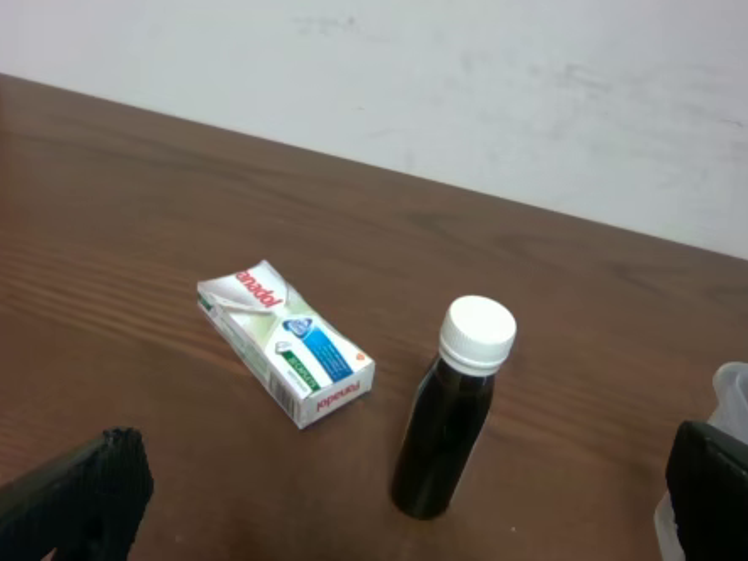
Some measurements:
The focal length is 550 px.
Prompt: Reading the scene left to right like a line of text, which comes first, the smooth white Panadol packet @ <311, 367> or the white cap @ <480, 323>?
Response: The smooth white Panadol packet.

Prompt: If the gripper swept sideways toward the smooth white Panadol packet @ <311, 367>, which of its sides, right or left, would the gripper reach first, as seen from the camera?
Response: Right.

